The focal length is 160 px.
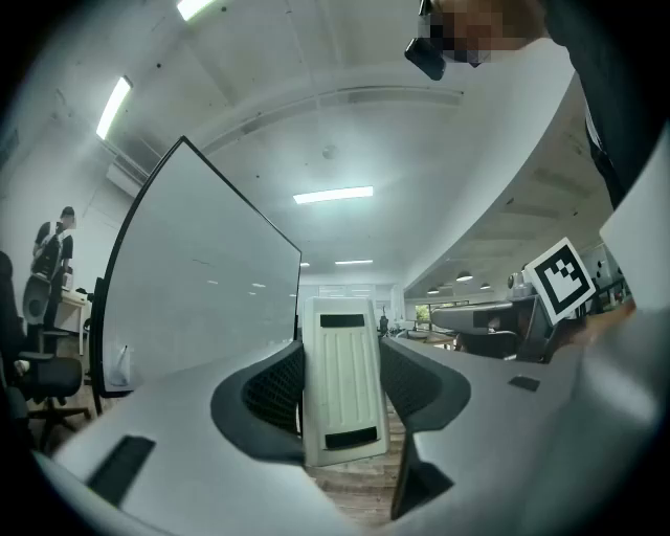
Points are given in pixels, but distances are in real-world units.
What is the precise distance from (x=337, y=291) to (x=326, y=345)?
628.9 cm

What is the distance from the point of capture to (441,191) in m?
2.992

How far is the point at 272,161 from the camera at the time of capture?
2.587m

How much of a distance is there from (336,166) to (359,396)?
332.4 centimetres

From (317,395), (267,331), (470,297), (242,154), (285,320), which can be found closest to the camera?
(317,395)

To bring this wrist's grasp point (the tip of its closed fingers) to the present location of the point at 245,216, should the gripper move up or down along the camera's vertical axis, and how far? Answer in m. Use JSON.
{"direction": "up", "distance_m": 0.347}

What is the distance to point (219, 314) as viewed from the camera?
63.0 cm

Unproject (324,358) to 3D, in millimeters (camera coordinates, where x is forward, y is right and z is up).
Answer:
(89, -8, -57)

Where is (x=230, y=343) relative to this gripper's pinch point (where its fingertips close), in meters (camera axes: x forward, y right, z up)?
(0.562, -0.551, -0.346)

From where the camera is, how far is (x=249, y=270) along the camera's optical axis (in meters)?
0.862

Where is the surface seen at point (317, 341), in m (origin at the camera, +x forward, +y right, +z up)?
(0.094, -0.012, -0.048)

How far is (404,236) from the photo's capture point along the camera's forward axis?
4.964 metres

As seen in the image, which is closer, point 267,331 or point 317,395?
point 317,395

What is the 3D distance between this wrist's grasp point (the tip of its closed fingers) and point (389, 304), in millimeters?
6356

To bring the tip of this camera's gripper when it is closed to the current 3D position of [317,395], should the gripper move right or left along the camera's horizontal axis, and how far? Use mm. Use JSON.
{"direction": "left", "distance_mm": 19}

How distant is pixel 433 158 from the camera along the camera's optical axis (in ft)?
7.555

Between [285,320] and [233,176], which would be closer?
[285,320]

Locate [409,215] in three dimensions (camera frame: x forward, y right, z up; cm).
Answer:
(393.3, 196.1, 137.6)

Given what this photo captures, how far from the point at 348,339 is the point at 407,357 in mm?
40

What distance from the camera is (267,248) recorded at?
41.08 inches

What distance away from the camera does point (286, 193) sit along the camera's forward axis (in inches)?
135.59

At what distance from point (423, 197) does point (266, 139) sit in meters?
3.453

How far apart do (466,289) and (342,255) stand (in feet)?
18.263

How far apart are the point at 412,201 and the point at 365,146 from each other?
1.844 metres

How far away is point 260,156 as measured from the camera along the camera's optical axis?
96.21 inches

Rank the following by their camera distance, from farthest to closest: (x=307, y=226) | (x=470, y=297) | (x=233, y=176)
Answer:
(x=470, y=297) > (x=307, y=226) > (x=233, y=176)
